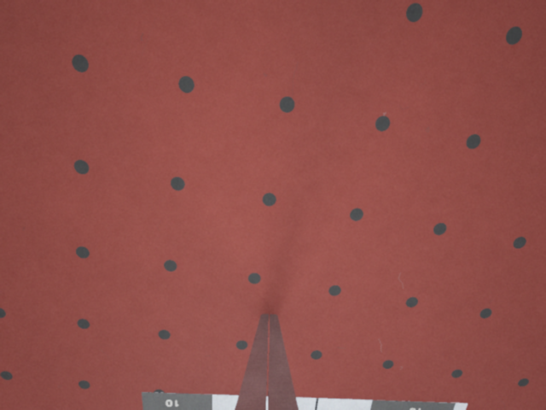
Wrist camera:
How much space is there between your fingertips and the spot at x=371, y=103? -> 4.9 inches
Compute the up-down displacement of the spot at x=417, y=1 from the gripper's pointing axis in the tool frame. -> 6.1 inches up
in gripper frame, up/down to the spot at x=302, y=7? -> 6.0 inches up
Project the fingertip-to-spot at x=417, y=1 vector onto the approach axis: how long is it? -> 0.3 inches
